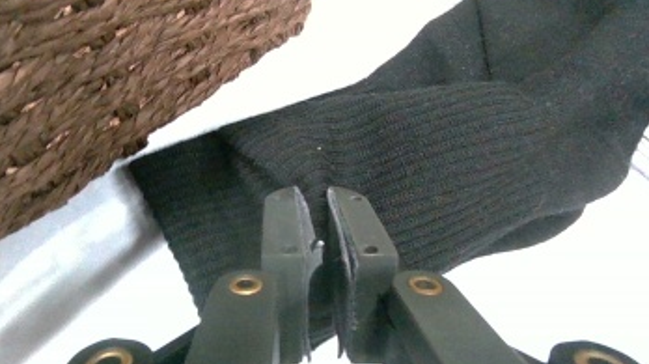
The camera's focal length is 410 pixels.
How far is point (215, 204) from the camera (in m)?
0.104
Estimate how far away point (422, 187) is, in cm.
11.2
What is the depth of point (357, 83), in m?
0.148
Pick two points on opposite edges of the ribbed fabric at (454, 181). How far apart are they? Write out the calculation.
Physical size: about 7.8 cm
Edges: (388, 61), (493, 251)
Size in the image = sqrt((493 - 388)^2 + (251 - 61)^2) = 217 px
